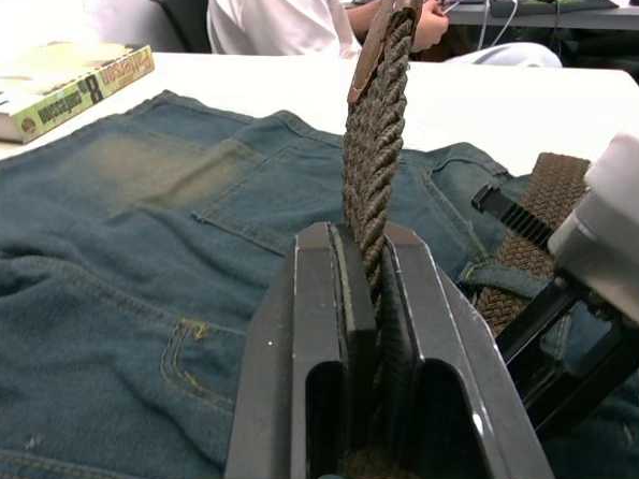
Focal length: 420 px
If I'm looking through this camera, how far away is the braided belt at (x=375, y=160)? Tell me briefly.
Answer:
The distance from the camera to the braided belt at (x=375, y=160) is 77 millimetres.
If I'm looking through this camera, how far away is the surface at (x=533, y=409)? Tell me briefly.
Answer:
The distance from the camera to the surface at (x=533, y=409) is 142 millimetres.
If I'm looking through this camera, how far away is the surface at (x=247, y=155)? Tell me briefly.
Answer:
The distance from the camera to the surface at (x=247, y=155) is 390 millimetres.
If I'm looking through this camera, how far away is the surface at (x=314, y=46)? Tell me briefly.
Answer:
The distance from the camera to the surface at (x=314, y=46) is 789 millimetres.
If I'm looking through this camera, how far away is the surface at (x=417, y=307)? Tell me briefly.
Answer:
The distance from the camera to the surface at (x=417, y=307) is 62 millimetres.
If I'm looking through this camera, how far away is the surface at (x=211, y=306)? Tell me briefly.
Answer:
The distance from the camera to the surface at (x=211, y=306) is 242 millimetres.
